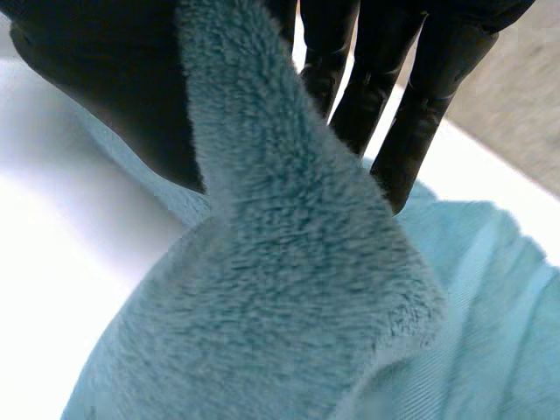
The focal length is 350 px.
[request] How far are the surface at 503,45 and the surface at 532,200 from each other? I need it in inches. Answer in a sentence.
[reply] My estimate is 9.6 inches.
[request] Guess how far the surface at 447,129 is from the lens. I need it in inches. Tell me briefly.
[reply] About 23.5 inches from the camera.
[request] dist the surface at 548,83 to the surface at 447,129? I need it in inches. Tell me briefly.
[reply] Roughly 5.8 inches.
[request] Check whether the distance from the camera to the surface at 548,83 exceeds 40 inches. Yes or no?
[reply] no
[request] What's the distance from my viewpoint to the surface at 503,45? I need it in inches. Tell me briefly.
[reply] Depth: 20.9 inches.
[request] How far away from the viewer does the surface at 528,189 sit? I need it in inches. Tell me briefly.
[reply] 20.8 inches, roughly.
